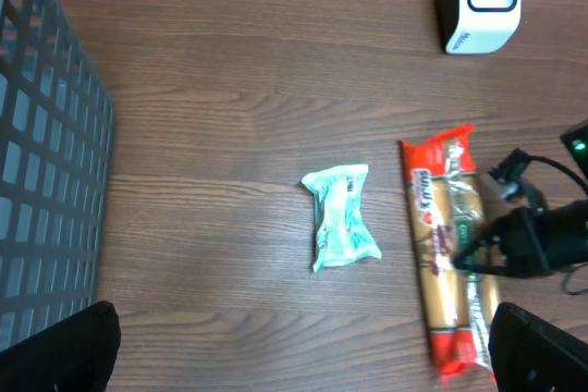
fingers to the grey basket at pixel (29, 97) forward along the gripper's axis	0.186 m
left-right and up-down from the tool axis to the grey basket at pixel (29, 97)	0.194 m left, 0.026 m up
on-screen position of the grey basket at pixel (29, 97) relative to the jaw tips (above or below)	above
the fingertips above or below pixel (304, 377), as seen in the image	above
